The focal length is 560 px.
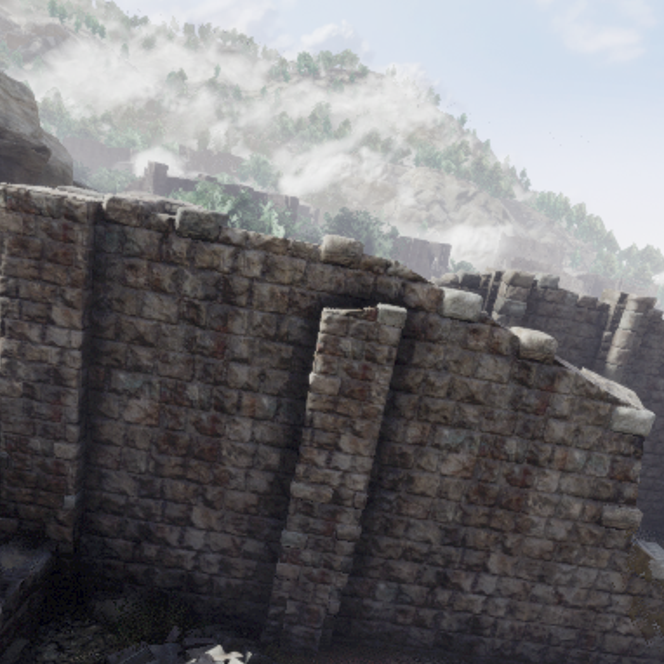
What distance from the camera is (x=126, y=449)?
32.8 ft

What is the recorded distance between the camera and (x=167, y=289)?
9.41m

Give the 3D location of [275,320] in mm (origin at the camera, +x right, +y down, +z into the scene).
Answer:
(-918, -140, 9441)

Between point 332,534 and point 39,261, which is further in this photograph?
point 332,534

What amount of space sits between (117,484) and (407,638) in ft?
21.0

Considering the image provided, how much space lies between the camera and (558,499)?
9.87m

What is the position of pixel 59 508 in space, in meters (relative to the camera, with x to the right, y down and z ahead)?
(-4.81, 3.18, 9.91)

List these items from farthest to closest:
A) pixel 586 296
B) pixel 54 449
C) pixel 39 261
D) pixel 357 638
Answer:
pixel 586 296
pixel 357 638
pixel 54 449
pixel 39 261

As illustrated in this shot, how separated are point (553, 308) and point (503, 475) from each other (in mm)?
10385

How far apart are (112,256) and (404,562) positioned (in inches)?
294

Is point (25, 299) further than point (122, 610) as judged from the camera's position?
No

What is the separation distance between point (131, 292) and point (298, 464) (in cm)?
395

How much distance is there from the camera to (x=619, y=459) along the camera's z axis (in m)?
9.70

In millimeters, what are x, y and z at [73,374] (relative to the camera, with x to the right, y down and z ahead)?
(-4210, 754, 9415)

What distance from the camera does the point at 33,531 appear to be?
10038mm

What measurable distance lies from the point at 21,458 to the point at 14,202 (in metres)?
4.21

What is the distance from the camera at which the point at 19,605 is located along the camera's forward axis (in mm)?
8891

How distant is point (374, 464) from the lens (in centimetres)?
985

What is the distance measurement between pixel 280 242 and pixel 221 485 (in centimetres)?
446

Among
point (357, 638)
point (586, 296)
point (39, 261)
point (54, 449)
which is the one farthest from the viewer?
point (586, 296)

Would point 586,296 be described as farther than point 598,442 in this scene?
Yes

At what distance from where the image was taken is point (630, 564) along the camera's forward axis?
9.95 metres

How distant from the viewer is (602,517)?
985 centimetres
